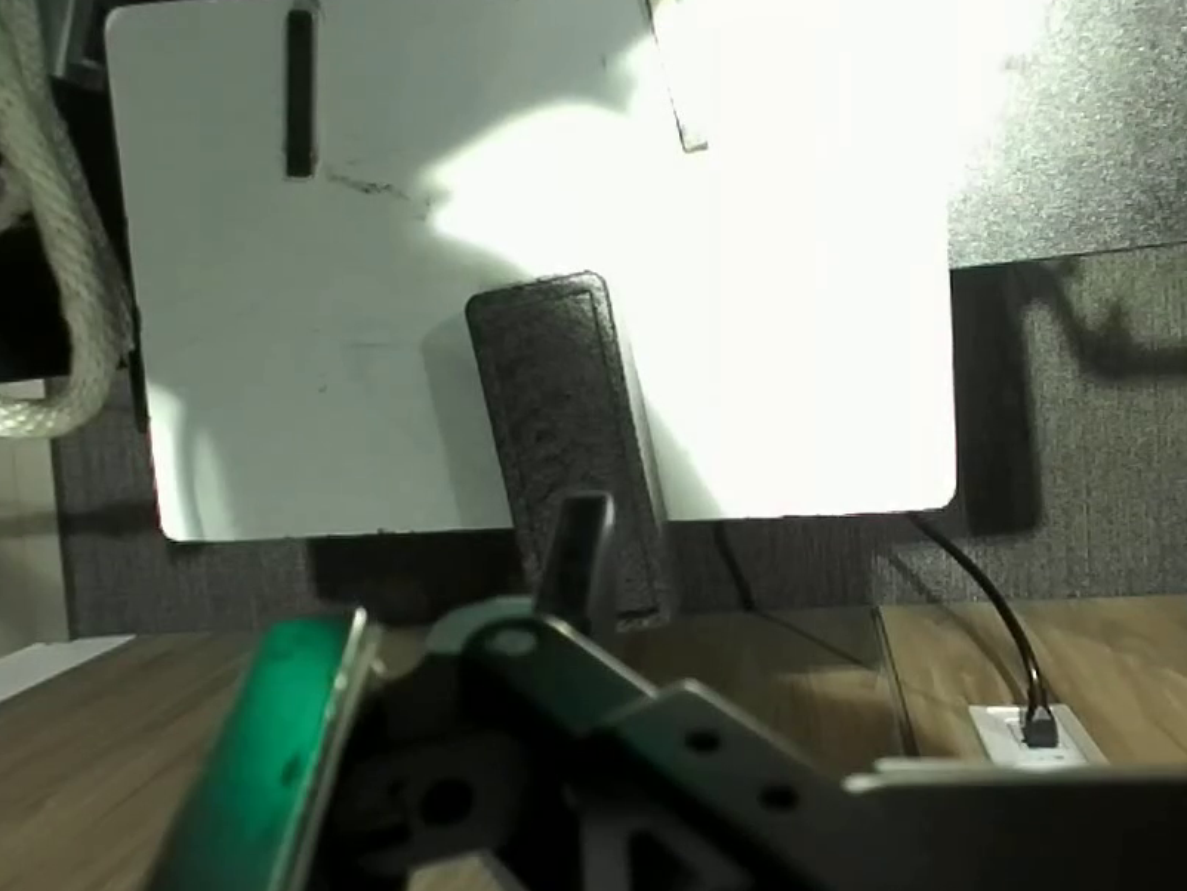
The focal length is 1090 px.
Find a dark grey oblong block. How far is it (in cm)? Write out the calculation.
Position in the image: (551, 395)
Edges: (502, 474), (650, 440)
Size in the image = √((650 - 502)² + (474 - 440)²) = 152 px
Real size ≈ 5.2 cm
Distance from the camera = focal length × real size / size in the image = 1090 × 5.2 / 152 = 37.3 cm
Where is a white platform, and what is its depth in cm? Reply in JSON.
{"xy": [262, 329], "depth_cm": 40.0}
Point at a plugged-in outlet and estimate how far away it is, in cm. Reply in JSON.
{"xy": [1030, 739], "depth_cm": 83.9}
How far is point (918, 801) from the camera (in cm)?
8.1
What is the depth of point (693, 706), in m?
0.095
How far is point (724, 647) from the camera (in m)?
1.173
